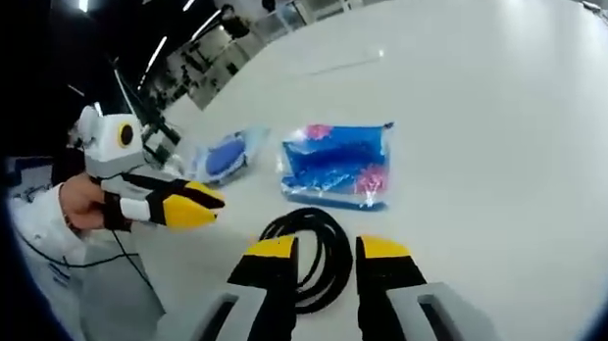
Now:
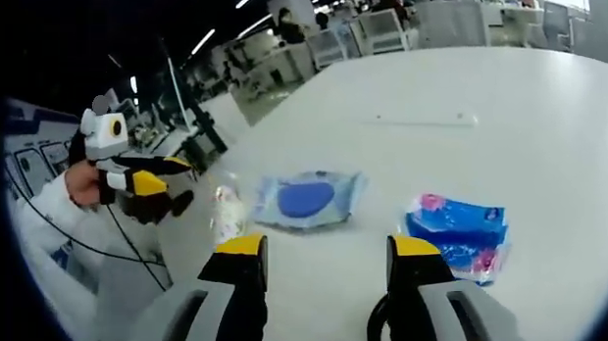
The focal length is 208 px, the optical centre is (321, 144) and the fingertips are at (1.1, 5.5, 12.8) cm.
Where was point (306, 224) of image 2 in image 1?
[221, 176]
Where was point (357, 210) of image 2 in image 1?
[259, 155]
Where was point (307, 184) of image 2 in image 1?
[226, 145]
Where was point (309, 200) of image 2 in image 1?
[226, 157]
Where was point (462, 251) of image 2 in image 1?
[343, 171]
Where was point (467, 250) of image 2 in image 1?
[350, 170]
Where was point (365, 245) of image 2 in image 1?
[265, 186]
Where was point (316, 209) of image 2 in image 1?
[230, 162]
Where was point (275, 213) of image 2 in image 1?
[203, 175]
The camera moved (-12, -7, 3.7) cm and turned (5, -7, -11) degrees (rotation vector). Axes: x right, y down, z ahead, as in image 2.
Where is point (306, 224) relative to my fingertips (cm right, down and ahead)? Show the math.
Match in image 1: (221, 176)
Lens distortion: too large to triangulate
Depth ≈ 30.6 cm
Right of the camera ≈ -2.3 cm
Down from the camera ≈ 12.5 cm
From the fingertips = (right, down, depth) − fingertips = (-2.3, 12.5, 30.6) − (1.1, 5.5, 12.8) = (-3.4, 7.0, 17.8) cm
Would the fingertips close on that exact spot? no
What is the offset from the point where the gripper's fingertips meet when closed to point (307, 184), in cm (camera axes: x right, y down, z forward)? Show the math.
Match in image 1: (226, 145)
Lens distortion: too large to triangulate
Depth ≈ 38.1 cm
Right of the camera ≈ -2.6 cm
Down from the camera ≈ 7.5 cm
From the fingertips = (right, down, depth) − fingertips = (-2.6, 7.5, 38.1) − (1.1, 5.5, 12.8) = (-3.7, 2.0, 25.3) cm
Would the fingertips close on that exact spot? no
